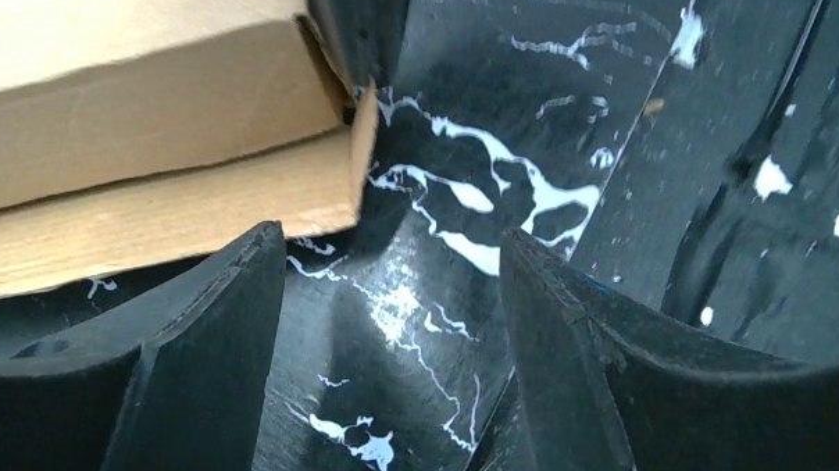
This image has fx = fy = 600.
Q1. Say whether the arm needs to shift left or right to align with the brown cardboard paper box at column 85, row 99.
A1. left

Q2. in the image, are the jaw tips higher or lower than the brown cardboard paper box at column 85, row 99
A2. lower

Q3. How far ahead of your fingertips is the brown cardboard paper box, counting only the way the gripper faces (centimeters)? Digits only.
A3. 4.0

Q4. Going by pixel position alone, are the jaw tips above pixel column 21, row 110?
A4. no

